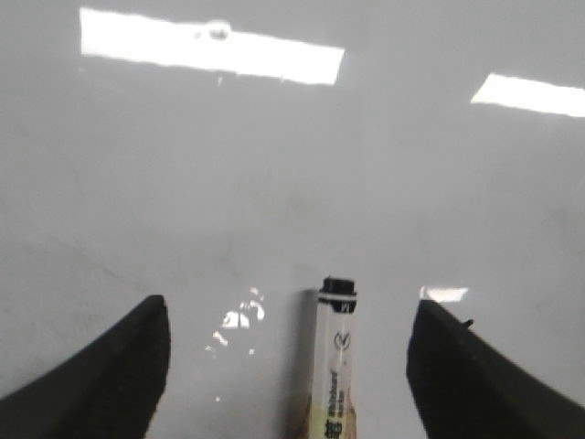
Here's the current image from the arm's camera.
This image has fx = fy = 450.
wrist camera vertical offset from the tool axis to the board at (275, 165)
Measure in inches.

0.7 inches up

How far must you still advance to be level with the board at (275, 165) (inches)?

About 3.5 inches

side-to-side offset of the board at (275, 165) from fingertips
Measure in inches.

0.2 inches left

